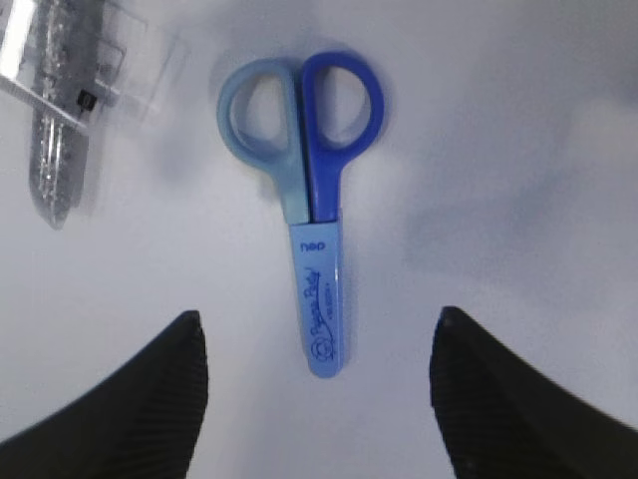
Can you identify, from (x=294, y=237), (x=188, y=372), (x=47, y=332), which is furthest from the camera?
(x=47, y=332)

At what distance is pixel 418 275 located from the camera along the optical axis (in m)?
0.186

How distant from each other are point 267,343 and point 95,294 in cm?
7.0

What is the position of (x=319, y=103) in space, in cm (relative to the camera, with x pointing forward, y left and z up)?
(16.2, 0.0, 3.9)

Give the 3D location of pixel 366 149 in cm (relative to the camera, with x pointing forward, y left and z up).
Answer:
(16.3, -1.5, 2.4)

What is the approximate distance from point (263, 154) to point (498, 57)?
0.081 m

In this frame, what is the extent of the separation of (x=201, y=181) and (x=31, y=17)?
70 mm

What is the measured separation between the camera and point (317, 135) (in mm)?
160

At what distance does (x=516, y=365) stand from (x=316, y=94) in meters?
0.105

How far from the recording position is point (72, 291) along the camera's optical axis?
0.633 ft

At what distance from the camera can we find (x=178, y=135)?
0.167 meters

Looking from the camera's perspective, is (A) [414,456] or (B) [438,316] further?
(A) [414,456]

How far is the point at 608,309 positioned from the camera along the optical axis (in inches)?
7.47

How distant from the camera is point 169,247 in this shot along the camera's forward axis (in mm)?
184

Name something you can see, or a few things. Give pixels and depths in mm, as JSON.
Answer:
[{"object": "blue scissors", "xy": [309, 215], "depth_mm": 171}]

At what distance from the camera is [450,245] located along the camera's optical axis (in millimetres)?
181

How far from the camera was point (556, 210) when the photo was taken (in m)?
0.174

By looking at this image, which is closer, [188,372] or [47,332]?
[188,372]
